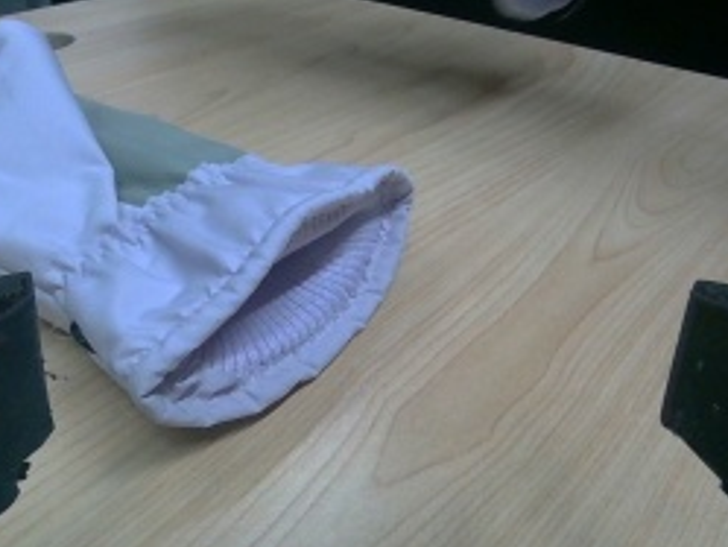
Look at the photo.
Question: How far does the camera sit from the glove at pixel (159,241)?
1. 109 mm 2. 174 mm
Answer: 2

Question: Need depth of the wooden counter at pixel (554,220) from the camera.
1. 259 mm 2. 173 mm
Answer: 1

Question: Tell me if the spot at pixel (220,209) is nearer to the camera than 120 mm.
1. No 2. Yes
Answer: 1

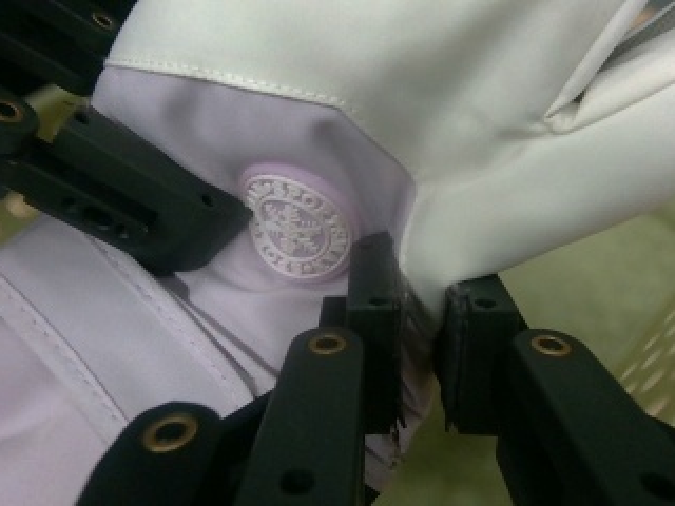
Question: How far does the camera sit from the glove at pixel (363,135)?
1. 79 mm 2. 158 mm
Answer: 1

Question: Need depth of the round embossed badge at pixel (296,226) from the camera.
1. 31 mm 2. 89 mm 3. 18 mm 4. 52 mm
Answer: 2

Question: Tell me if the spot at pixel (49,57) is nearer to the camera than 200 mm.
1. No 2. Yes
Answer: 2

